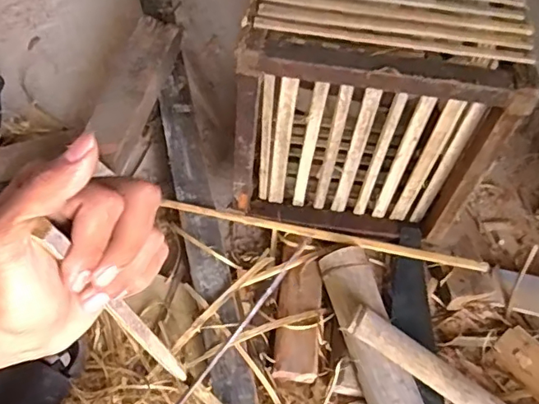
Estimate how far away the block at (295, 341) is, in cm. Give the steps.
Endpoints: (304, 263), (297, 383)
Physical size ~ 16.5 cm
Size in the image = sqrt((304 - 297)**2 + (383 - 263)**2) = 120 px
Focal length ~ 540 px
Depth = focal length * physical size / size in the image = 540 * 16.5 / 120 = 74.2 cm
